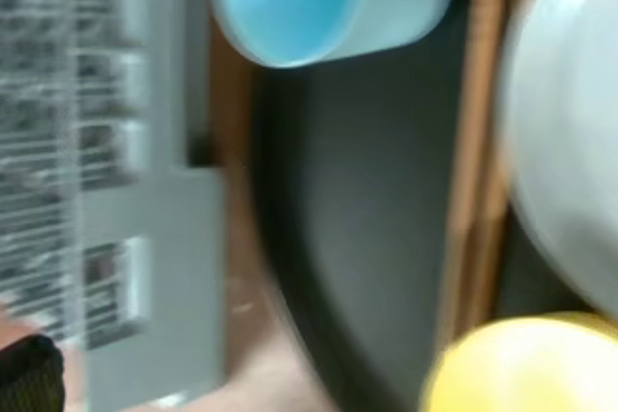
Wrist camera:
(1) Which horizontal side of the yellow bowl located at 529,409 does the robot's hand occupy in the photo?
[a] left
[b] right
Solution: [a]
(2) Which vertical image direction should the gripper follow to keep its distance from the yellow bowl located at 529,409?
[a] up
[b] down
Solution: [a]
